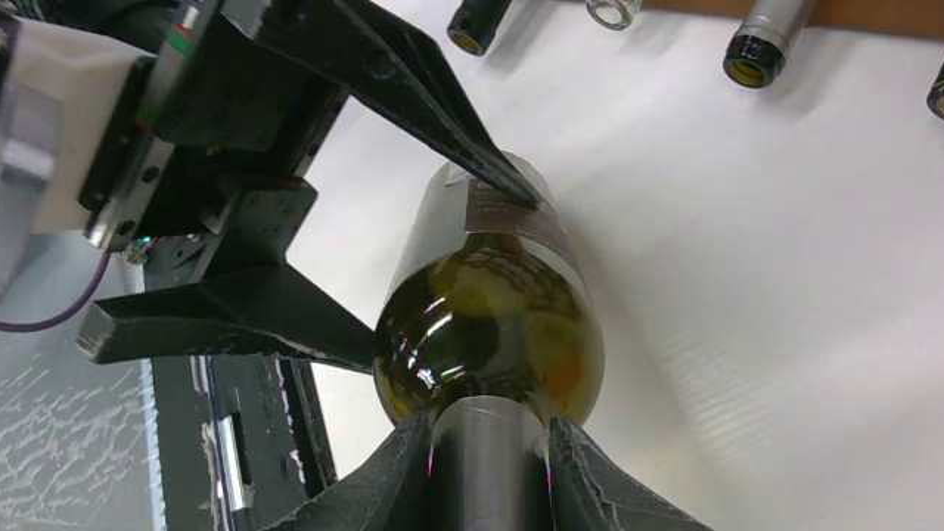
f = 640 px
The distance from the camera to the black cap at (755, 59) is 30.3 cm.
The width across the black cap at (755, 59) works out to 2.7 cm.
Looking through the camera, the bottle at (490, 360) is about 17.3 cm away.
